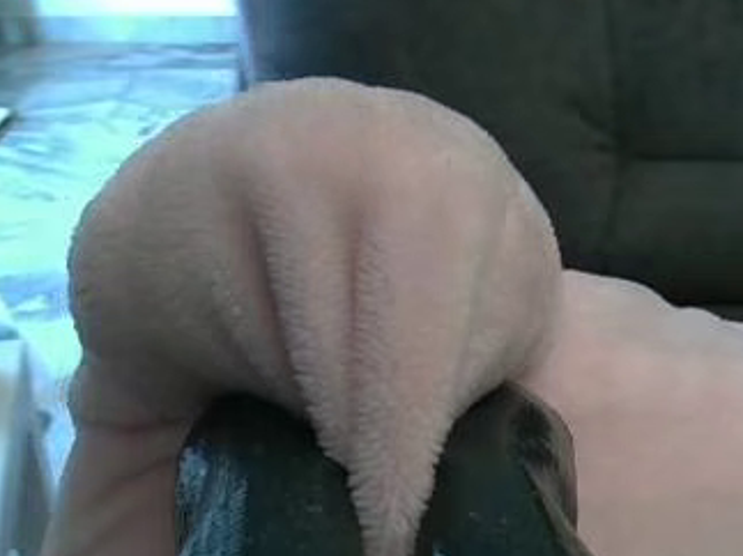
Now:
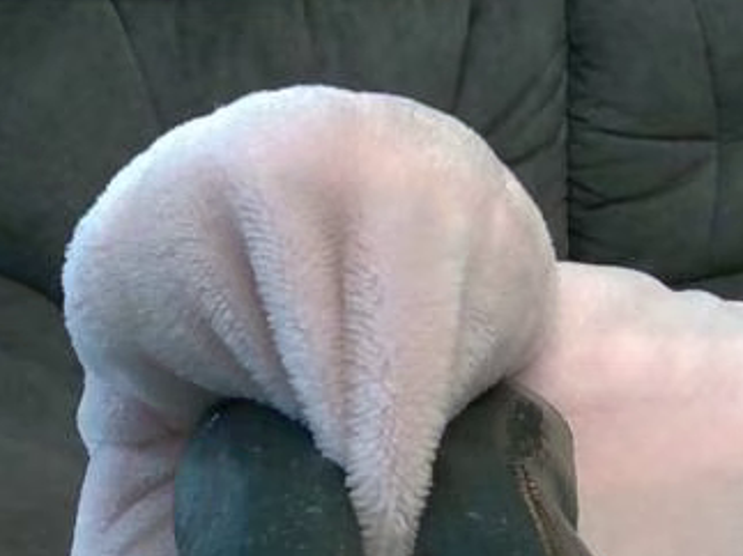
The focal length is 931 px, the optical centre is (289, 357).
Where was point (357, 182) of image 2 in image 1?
moved
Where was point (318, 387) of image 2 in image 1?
moved
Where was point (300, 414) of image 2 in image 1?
moved
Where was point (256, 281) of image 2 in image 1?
moved
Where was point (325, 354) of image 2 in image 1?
moved
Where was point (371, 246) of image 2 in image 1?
moved
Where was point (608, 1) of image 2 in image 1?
out of view
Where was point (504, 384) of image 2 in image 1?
on the gripper
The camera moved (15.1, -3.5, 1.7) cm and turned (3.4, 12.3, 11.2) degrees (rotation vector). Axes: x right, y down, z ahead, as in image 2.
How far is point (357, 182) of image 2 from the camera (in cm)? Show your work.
In image 1: it moved, so can't triangulate
Depth by eye ≈ 7.9 cm
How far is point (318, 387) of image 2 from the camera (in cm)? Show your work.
In image 1: it moved, so can't triangulate
Depth by eye ≈ 7.3 cm
